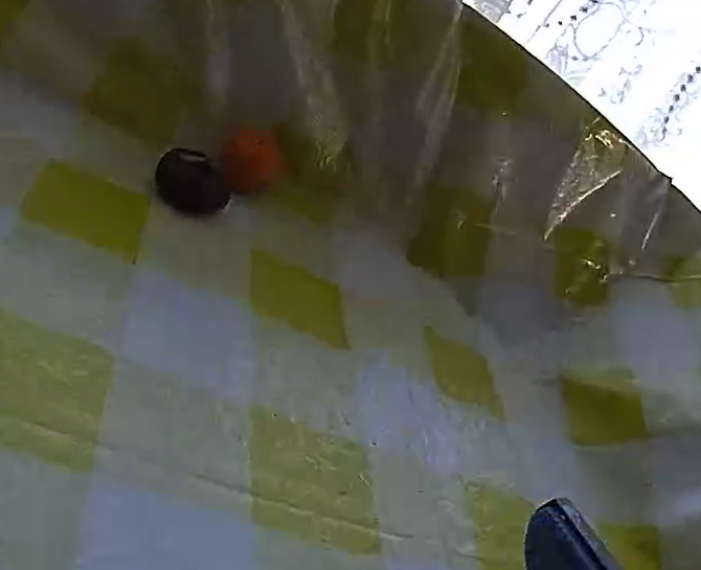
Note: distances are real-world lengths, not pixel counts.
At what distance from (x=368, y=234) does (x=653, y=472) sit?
0.248m

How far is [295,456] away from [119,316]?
0.294 ft

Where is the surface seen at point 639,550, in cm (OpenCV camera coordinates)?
(18.8, 16.1, 35.4)

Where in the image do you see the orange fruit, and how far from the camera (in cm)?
[253,160], 36.5 cm

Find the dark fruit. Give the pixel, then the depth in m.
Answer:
(194, 181), 0.321 m

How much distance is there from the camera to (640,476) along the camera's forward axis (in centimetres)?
38.1

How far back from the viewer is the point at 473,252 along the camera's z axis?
17.43 inches

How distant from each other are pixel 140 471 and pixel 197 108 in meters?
0.246

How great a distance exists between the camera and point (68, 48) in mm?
326

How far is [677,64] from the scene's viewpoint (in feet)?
1.658

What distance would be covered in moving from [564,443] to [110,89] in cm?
35.3

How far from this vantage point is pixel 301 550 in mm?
214

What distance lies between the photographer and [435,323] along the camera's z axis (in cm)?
40.4

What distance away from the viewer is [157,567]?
17.5 cm

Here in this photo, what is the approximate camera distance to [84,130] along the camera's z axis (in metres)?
0.326

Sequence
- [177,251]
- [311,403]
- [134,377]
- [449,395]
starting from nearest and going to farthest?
[134,377]
[311,403]
[177,251]
[449,395]

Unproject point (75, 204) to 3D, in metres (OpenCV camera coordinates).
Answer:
(-0.126, -0.039, 0.278)

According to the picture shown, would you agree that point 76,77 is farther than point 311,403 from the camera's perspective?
Yes
